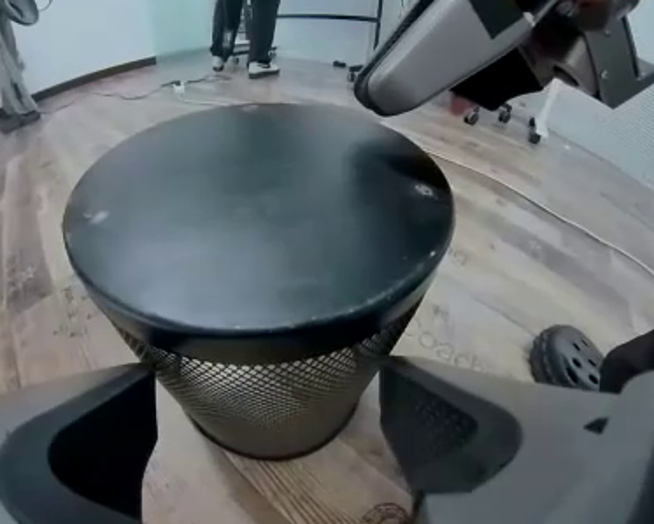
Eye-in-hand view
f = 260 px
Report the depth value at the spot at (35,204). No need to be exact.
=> 43 cm.
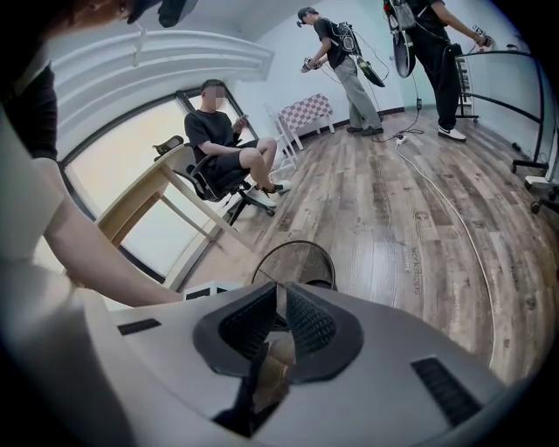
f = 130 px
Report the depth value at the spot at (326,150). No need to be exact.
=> 159 cm.
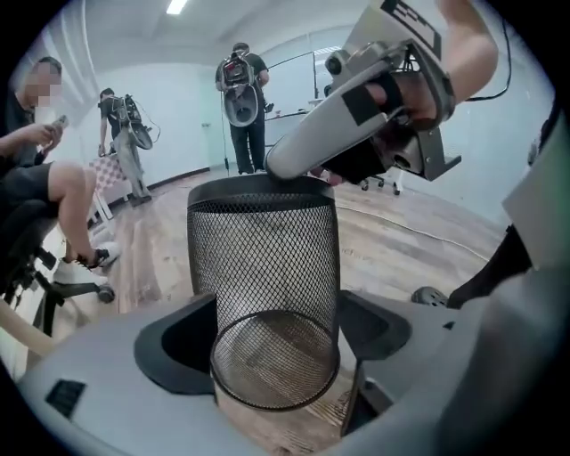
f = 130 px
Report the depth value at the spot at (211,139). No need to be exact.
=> 241 cm.
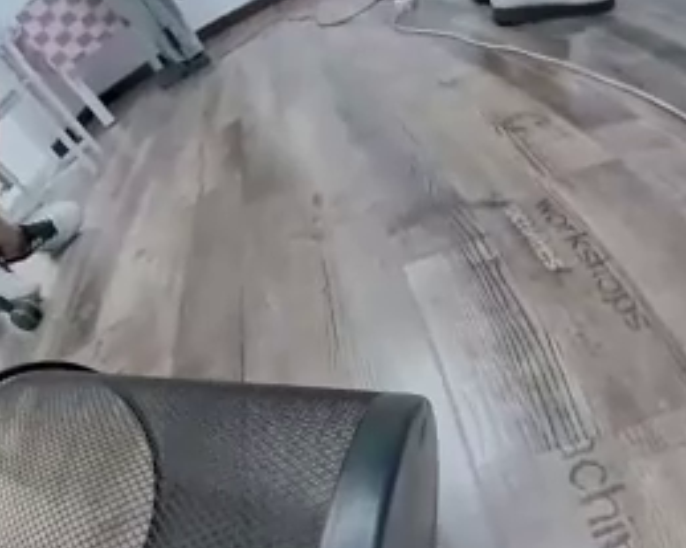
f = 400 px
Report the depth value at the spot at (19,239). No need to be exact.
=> 82 cm.
